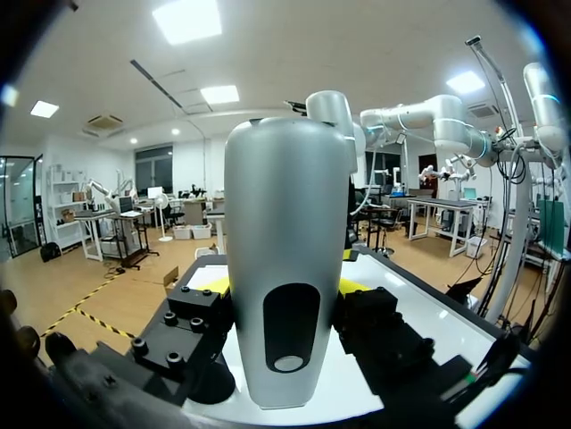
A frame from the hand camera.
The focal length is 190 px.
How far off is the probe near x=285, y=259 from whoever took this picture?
Seen from the camera, the probe near x=285, y=259 lies at a depth of 7.0 cm.

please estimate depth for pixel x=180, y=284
From the lens, pixel x=180, y=284 is about 43.4 cm away.

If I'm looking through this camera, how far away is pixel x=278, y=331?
Judging by eye, pixel x=278, y=331 is 7.3 cm from the camera.

